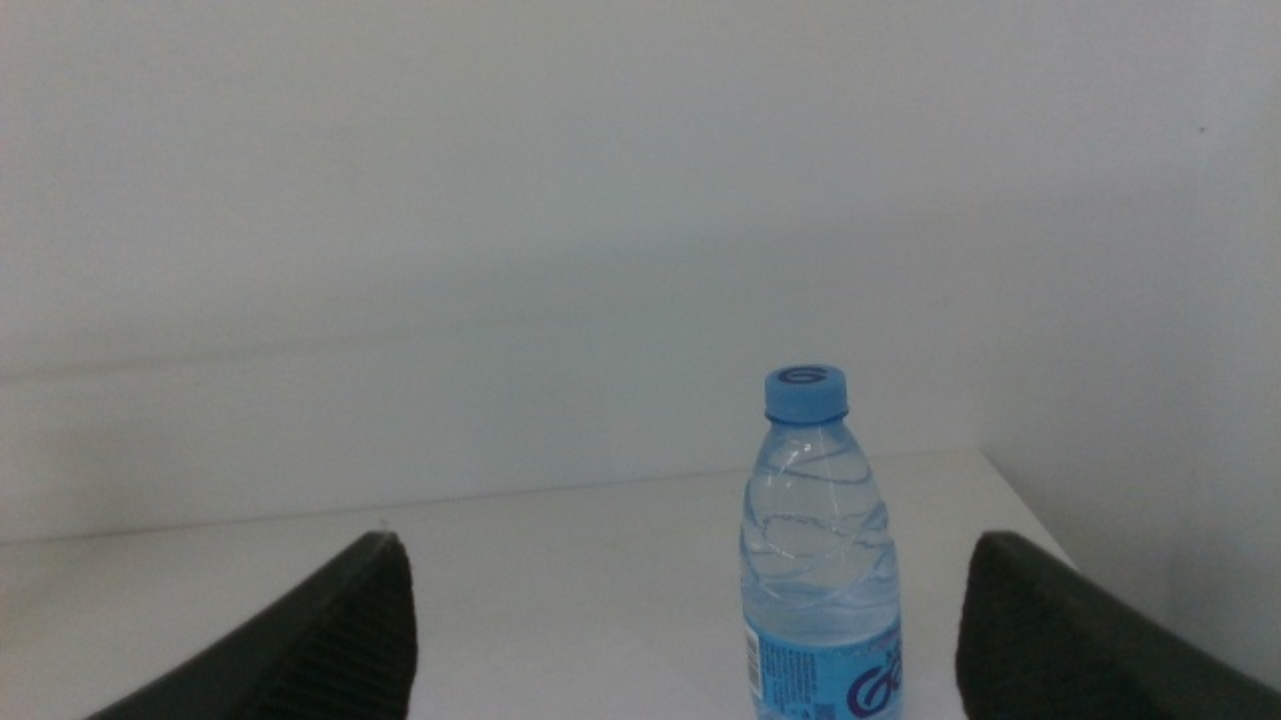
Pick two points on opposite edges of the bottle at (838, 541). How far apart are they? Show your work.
Real span ≈ 6.0 cm
Edge pixels: (742, 545), (892, 540)
Span in the image = √((892 - 742)² + (545 - 540)²) = 150 px
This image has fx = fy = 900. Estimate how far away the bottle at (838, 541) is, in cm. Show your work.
Depth = focal length × real span / span in the image = 900 × 6.0 / 150 = 36.0 cm
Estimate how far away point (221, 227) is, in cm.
61.5
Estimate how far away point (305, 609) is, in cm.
9.3
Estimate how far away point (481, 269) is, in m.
0.621
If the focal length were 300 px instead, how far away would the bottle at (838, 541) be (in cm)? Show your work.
Depth = focal length × real span / span in the image = 300 × 6.0 / 150 = 12.0 cm
